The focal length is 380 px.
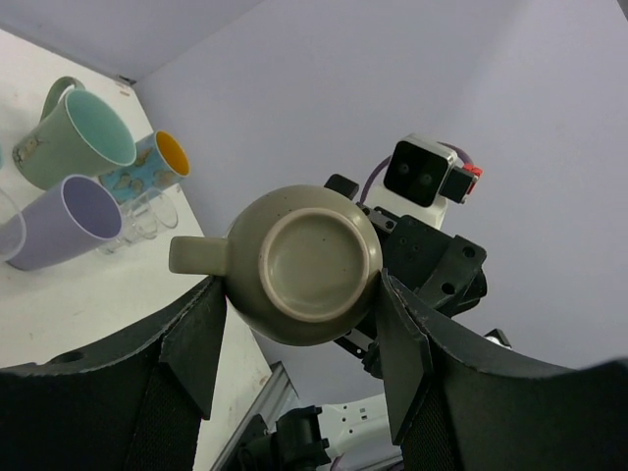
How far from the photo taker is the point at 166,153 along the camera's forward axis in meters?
0.633

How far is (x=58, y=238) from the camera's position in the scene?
1.251 ft

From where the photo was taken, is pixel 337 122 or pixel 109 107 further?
pixel 337 122

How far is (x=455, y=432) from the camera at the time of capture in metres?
0.060

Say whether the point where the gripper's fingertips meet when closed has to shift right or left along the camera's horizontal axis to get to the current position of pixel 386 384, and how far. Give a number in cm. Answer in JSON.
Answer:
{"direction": "right", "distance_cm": 2.9}

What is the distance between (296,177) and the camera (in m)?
0.851

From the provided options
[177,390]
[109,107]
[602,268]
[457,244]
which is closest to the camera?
[177,390]

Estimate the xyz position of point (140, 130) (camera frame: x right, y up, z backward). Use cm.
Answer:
(-37.2, 22.3, -78.7)

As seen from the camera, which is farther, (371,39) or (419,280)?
(371,39)

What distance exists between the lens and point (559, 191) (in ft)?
2.504

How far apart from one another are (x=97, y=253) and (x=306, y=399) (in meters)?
0.588

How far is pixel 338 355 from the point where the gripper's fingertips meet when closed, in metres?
0.772

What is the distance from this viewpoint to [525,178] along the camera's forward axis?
2.535 feet

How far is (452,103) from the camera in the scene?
0.784 metres

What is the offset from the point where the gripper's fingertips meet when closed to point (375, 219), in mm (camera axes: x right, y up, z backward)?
(47, 38, -122)

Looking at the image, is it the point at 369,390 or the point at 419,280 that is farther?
the point at 369,390

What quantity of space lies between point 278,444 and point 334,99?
66.4cm

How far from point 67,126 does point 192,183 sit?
0.461 m

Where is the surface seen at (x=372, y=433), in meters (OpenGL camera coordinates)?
(0.074, -0.276, -0.540)

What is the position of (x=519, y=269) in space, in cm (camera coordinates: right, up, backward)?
(41.4, -6.4, -79.0)

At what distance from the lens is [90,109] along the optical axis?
498 mm

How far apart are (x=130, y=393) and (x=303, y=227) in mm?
77

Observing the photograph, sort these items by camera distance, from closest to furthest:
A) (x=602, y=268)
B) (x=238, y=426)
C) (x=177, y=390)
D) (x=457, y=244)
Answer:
1. (x=177, y=390)
2. (x=457, y=244)
3. (x=238, y=426)
4. (x=602, y=268)

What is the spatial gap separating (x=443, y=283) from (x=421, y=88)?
2.214ft

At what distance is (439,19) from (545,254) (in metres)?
0.529

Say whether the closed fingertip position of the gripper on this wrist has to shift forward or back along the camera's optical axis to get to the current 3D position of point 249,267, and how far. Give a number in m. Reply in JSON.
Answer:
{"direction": "back", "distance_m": 0.019}

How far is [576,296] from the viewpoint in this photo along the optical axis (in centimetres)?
77.5
